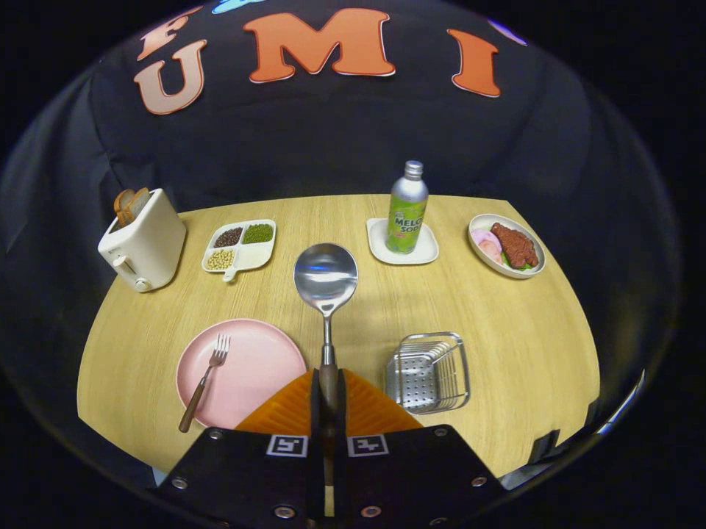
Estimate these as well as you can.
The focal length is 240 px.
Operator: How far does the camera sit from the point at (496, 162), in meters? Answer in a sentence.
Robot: The distance between the lens and the point at (496, 162) is 0.60m.
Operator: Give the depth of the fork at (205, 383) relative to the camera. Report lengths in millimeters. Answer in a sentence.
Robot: From where the picture was taken, the fork at (205, 383) is about 268mm away.
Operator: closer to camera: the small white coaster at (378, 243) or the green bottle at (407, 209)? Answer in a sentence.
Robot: In the depth comparison of the small white coaster at (378, 243) and the green bottle at (407, 209), the closer one is the green bottle.
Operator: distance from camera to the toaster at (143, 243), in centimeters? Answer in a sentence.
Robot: Looking through the camera, the toaster at (143, 243) is about 32cm away.
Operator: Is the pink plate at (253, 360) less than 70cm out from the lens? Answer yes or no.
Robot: Yes
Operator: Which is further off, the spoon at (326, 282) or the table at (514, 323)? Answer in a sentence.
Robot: Measured from the camera, the farther of the spoon at (326, 282) and the table at (514, 323) is the table.
